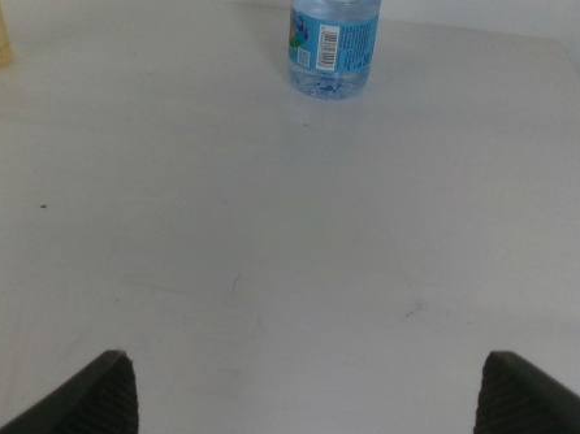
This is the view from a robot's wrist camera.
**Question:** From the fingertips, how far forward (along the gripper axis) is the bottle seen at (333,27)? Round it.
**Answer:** ~36 cm

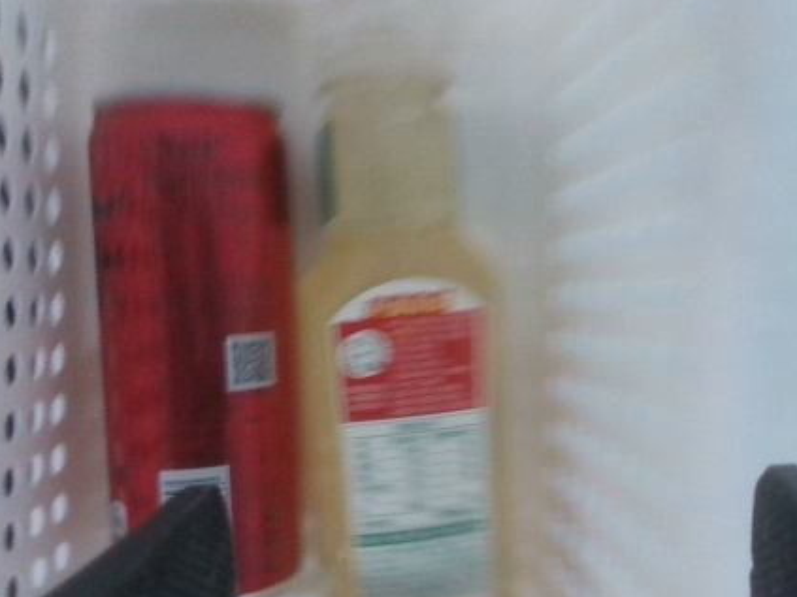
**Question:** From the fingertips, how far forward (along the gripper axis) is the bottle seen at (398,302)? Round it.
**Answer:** ~13 cm

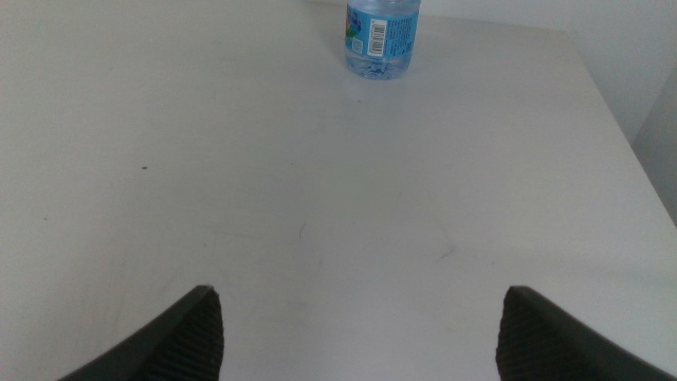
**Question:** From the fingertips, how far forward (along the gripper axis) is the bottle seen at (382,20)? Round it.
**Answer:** ~36 cm

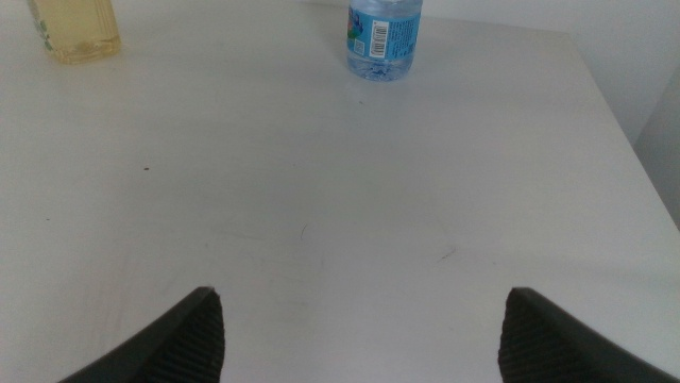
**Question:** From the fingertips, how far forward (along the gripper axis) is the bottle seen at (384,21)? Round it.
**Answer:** ~36 cm

